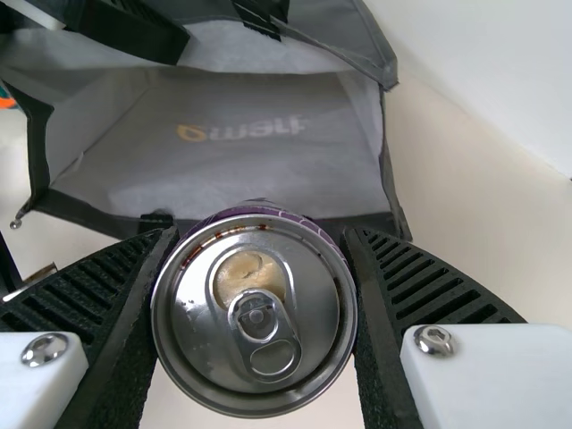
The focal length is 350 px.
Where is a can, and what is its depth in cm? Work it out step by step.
Position in the image: (255, 304)
Opposite edges: (161, 271), (350, 352)
Apparent size = √((350 − 161)² + (352 − 271)²) = 206 px
Real size ≈ 5.5 cm
Distance from the camera = focal length × real size ÷ apparent size = 350 × 5.5 ÷ 206 = 9.3 cm
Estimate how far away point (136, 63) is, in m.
0.230
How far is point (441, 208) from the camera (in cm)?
42.9
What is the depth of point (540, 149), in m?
0.445
